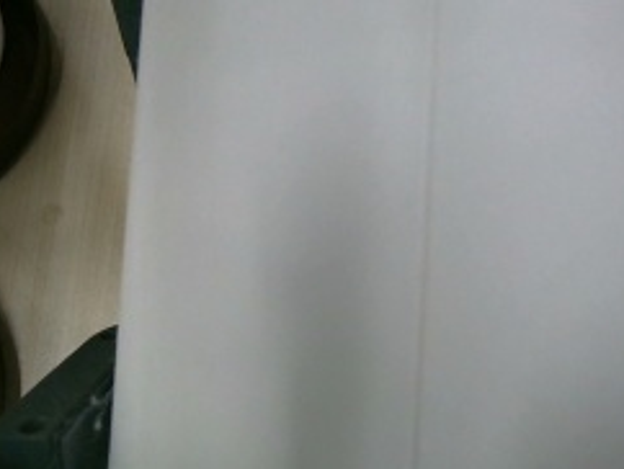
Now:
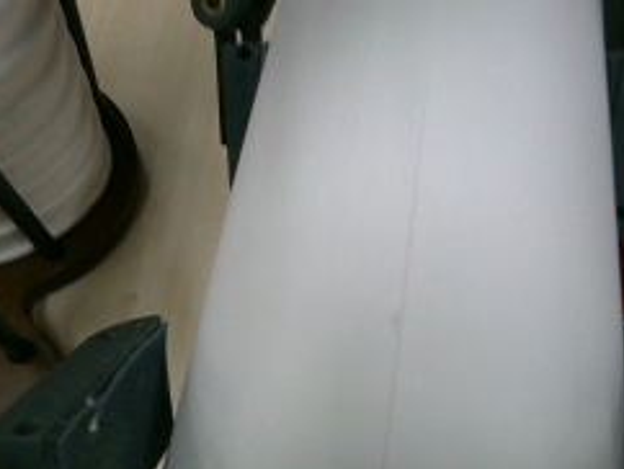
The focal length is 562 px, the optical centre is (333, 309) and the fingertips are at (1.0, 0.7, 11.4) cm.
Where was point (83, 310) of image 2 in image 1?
out of view
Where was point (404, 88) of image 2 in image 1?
out of view
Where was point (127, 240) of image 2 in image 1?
[41, 138]
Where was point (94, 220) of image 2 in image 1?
out of view
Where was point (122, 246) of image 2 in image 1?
[35, 145]
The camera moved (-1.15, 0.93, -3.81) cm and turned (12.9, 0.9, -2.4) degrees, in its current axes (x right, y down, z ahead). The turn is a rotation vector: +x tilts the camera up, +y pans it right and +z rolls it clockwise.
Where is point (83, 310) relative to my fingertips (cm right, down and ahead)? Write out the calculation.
In image 1: out of view, so can't triangulate
Estimated depth: about 20.1 cm
Right of the camera = (x - centre x) * depth / focal length = (83 - 333) * 20.1 / 562 = -8.9 cm
Down from the camera = (y - centre y) * depth / focal length = (310 - 309) * 20.1 / 562 = 0.0 cm
From the fingertips = (right, down, depth) - fingertips = (-8.9, 0.0, 20.1) - (1.0, 0.7, 11.4) = (-9.9, -0.7, 8.7) cm
Is that point where the fingertips would close? no
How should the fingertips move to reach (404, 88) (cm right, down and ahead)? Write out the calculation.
In image 1: out of view, so can't triangulate
Estimated depth: about 7.8 cm
Right of the camera = (x - centre x) * depth / focal length = (404 - 333) * 7.8 / 562 = 1.0 cm
Down from the camera = (y - centre y) * depth / focal length = (88 - 309) * 7.8 / 562 = -3.1 cm
From the fingertips = (right, down, depth) - fingertips = (1.0, -3.1, 7.8) - (1.0, 0.7, 11.4) = (0.0, -3.8, -3.6) cm
Is that point where the fingertips would close? no
